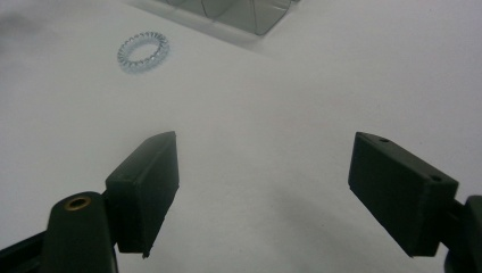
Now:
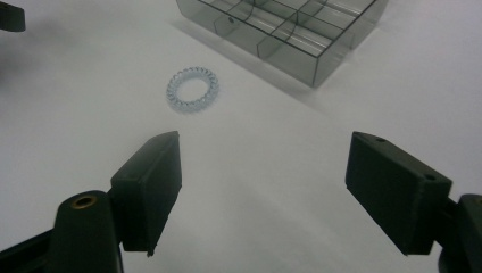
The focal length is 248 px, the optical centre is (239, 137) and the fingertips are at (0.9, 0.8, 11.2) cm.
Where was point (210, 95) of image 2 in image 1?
[160, 53]
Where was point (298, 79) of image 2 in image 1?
[245, 29]
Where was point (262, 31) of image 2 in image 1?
out of view
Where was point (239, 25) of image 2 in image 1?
out of view
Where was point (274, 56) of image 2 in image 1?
[225, 14]
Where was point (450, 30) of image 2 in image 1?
out of view
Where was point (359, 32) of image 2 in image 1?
out of view
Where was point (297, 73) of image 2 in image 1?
[244, 24]
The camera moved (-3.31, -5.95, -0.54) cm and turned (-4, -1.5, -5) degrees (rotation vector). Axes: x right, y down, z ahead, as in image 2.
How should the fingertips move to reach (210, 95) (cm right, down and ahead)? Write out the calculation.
Same point in image 1: (160, 53)
Lens distortion: small
Without the rotation = (160, 53) rotated by (4, 1.5, 5) degrees = (174, 27)
Disparity in y = 27 − 95 = -68 px
Pixels from centre = 27 − 137 = -110 px
Depth = (focal length × move down − pixels from centre × move ahead) / disparity = (248 × (-5.95) − (-110) × (-0.54)) / (-68) = (-1475.6 − 59.4) / (-68) = -1535 / (-68) = 22.6 cm
Right of the camera = (x − centre x) × depth / focal length = (210 − 239) × 22.6 / 248 = -2.6 cm
Down from the camera = (y − centre y) × depth / focal length = (95 − 137) × 22.6 / 248 = -3.8 cm
From the fingertips = (right, down, depth) − fingertips = (-2.6, -3.8, 22.6) − (0.9, 0.8, 11.2) = (-3.5, -4.6, 11.4) cm
If I closed now, would that point be between the fingertips? no
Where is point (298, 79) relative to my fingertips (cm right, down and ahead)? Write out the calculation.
Same point in image 1: (245, 29)
Lens distortion: small
Without the rotation = (245, 29) rotated by (4, 1.5, 5) degrees = (262, 9)
Disparity in y = 9 − 79 = -70 px
Pixels from centre = 9 − 137 = -128 px
Depth = (focal length × move down − pixels from centre × move ahead) / disparity = (248 × (-5.95) − (-128) × (-0.54)) / (-70) = (-1475.6 − 69.12) / (-70) = -1544.72 / (-70) = 22.1 cm
Right of the camera = (x − centre x) × depth / focal length = (298 − 239) × 22.1 / 248 = 5.3 cm
Down from the camera = (y − centre y) × depth / focal length = (79 − 137) × 22.1 / 248 = -5.2 cm
From the fingertips = (right, down, depth) − fingertips = (5.3, -5.2, 22.1) − (0.9, 0.8, 11.2) = (4.4, -6.0, 10.9) cm
If I closed now, would that point be between the fingertips? no
